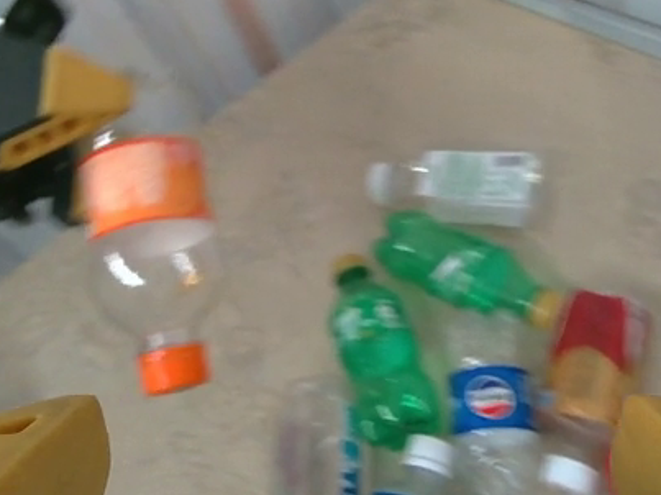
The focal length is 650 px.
Does the orange label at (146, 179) appear to the left or to the right of the white cap at (427, 451) in the frame?
Answer:
Left
Okay, so there's the orange label. Is the white cap at (427, 451) closer to the camera than that, or farther?
Answer:
Farther
To get to the white cap at (427, 451), what vertical direction in the photo does the orange label need to move in?
Answer:
Down
